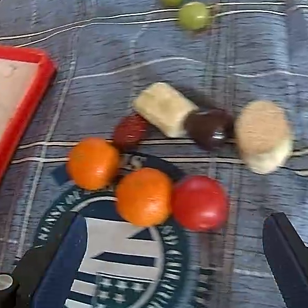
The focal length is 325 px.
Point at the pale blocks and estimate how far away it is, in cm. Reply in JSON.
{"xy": [164, 108], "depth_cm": 21.1}
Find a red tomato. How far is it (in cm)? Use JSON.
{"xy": [200, 203], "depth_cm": 17.4}
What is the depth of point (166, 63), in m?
0.24
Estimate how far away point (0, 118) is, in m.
0.28
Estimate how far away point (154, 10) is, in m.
0.31
